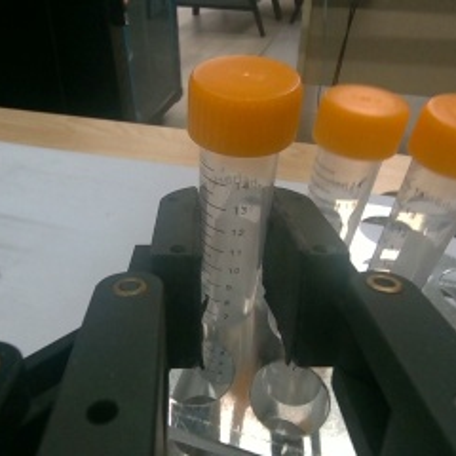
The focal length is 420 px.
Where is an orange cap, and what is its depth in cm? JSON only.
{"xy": [246, 95], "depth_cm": 6.4}
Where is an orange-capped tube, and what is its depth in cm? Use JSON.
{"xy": [361, 118], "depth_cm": 9.3}
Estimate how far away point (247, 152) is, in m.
0.071
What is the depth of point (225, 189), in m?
0.079
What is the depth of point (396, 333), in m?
0.060
